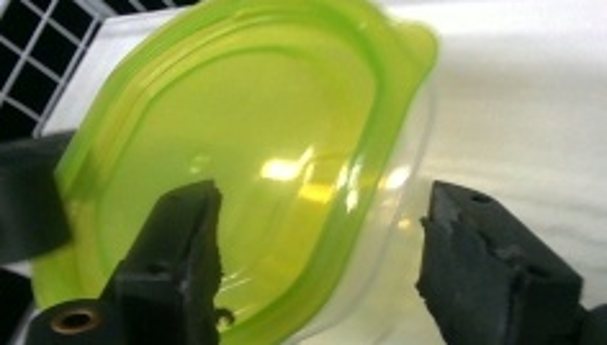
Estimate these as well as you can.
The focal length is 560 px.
> Who's farther from the camera here, pixel x=513, y=305 or pixel x=196, y=204?
Pixel x=196, y=204.
> Distance of pixel x=605, y=333 from the lens in mm?
Around 71 mm.
> what is distance of pixel x=132, y=317 to the camera
Report lengths in mm.
Around 75 mm.
